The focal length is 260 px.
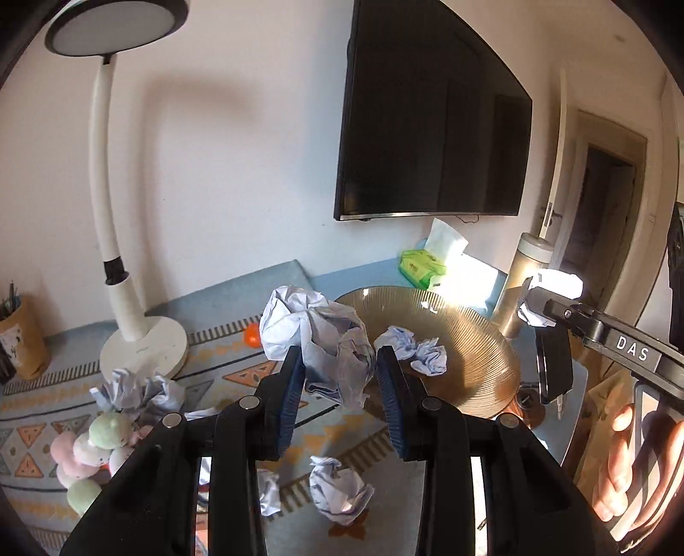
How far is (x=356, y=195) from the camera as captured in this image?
41.1 cm

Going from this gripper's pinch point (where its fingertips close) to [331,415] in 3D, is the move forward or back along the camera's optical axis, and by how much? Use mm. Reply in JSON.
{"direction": "forward", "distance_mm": 152}

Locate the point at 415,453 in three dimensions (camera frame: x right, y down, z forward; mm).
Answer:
(22, 48, 62)

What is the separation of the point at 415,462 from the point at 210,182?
472 mm

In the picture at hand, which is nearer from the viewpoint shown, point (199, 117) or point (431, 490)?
point (431, 490)

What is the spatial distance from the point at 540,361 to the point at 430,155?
16.77 inches

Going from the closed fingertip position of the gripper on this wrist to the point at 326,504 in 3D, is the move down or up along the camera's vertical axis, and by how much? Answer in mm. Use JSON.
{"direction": "down", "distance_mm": 148}

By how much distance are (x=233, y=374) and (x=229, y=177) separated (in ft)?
0.98

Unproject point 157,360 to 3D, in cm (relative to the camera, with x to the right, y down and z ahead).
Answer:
(-25.1, 10.4, 28.8)

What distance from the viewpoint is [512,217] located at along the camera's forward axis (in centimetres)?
113.3

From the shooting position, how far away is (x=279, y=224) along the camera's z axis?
0.46m

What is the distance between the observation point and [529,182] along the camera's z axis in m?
1.15

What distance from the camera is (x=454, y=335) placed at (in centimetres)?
39.6

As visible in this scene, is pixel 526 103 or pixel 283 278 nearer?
pixel 283 278

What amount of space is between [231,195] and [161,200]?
0.12 meters

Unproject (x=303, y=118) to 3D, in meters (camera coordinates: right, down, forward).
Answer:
(-0.062, -0.289, 0.387)

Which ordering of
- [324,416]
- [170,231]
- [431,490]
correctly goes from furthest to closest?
[170,231] → [324,416] → [431,490]

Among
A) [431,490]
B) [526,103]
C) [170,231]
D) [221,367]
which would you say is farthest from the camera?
[526,103]

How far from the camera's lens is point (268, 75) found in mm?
314

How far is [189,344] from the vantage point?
1.135 ft

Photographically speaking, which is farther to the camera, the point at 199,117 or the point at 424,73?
the point at 424,73

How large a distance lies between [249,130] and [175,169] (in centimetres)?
13.2

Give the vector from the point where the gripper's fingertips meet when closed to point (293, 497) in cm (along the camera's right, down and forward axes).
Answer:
(-4.4, 16.8, 5.8)

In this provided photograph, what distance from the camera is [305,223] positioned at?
496 millimetres

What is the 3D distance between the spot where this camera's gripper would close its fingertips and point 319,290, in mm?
393

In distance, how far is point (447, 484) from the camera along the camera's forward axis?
0.139ft

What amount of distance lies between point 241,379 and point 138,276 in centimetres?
24.9
